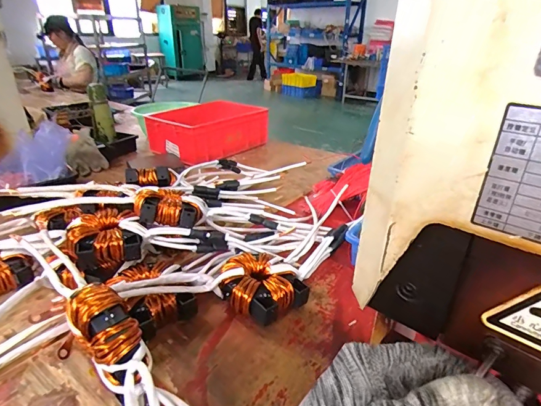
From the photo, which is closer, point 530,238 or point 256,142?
point 530,238

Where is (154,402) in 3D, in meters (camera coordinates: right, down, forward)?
(-0.119, 0.205, 0.354)

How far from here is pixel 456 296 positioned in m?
0.185

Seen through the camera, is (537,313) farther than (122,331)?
No

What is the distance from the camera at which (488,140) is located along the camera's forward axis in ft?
0.460

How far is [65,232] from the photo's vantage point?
0.634 meters

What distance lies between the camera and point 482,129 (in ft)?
0.459

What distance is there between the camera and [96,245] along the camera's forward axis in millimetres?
591

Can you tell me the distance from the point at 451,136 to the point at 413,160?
19 mm

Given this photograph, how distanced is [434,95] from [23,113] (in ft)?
4.107

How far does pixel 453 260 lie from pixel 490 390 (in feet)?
0.198

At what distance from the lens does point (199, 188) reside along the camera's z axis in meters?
0.810

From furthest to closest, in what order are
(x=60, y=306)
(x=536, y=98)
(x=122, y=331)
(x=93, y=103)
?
(x=93, y=103) → (x=60, y=306) → (x=122, y=331) → (x=536, y=98)

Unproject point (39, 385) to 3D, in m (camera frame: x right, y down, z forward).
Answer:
(-0.311, 0.245, 0.462)

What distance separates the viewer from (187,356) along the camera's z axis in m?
0.503

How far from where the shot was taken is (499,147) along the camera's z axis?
5.45 inches

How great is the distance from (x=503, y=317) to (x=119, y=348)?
1.210 ft

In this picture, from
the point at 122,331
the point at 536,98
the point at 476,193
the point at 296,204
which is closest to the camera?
the point at 536,98

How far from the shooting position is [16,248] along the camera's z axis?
634 millimetres

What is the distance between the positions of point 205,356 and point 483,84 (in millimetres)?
492

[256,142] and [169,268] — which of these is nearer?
[169,268]

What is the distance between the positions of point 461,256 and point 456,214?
0.107 ft

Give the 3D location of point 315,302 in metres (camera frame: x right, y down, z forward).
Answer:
(0.080, 0.175, 0.610)
